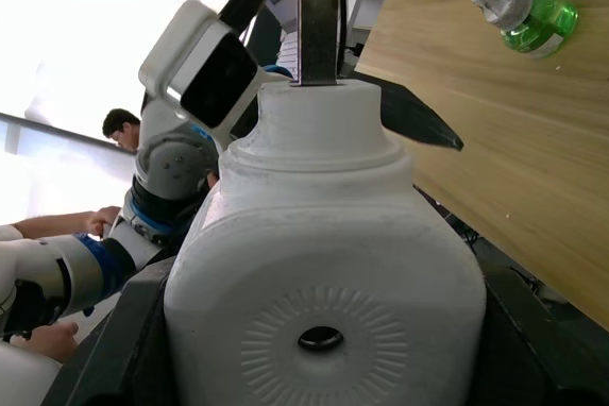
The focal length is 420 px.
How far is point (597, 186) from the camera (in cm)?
25.9
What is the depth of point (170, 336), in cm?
7.2
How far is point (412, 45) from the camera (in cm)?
51.1
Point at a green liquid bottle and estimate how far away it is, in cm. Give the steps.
Pixel: (536, 22)
Opposite edges: (485, 17), (574, 28)
Size in the image = √((574 - 485)² + (28 - 17)²) = 90 px
Real size ≈ 6.4 cm
Depth = focal length × real size / size in the image = 420 × 6.4 / 90 = 29.9 cm
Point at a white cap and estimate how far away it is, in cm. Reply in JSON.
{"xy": [505, 6], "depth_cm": 29.3}
